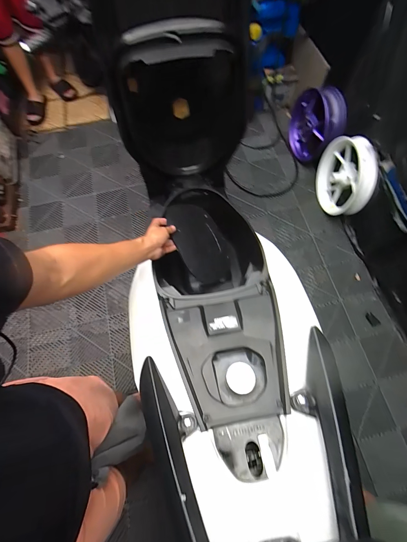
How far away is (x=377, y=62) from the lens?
1.099 m

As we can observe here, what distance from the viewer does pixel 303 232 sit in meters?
1.540

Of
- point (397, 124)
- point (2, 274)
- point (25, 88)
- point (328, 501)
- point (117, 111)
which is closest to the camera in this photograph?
point (2, 274)

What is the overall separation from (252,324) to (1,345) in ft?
4.445

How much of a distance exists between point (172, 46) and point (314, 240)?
49.61 inches

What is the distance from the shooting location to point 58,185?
5.656ft

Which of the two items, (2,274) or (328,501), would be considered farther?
(328,501)

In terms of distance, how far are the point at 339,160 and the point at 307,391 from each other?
1401 mm

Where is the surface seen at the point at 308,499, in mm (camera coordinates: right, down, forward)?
(156, 337, 384)

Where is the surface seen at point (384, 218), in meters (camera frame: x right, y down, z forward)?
(0.870, -0.254, 1.251)

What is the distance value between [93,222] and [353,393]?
1.669 metres

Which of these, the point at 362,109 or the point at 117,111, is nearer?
the point at 117,111

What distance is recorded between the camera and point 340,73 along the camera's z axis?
4.412 ft

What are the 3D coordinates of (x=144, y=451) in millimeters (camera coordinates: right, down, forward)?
(-272, 842, 1210)

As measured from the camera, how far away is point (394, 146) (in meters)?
1.129

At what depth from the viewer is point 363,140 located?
1.270m

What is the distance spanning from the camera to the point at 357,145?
1.316 meters

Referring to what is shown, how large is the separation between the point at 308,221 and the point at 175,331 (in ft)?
4.167

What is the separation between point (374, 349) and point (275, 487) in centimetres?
114.3

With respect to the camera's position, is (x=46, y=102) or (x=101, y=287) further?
(x=46, y=102)

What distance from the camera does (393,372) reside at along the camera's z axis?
121.1 cm

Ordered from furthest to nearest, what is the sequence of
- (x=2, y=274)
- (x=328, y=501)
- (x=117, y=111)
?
(x=117, y=111), (x=328, y=501), (x=2, y=274)

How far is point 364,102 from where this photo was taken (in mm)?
1200
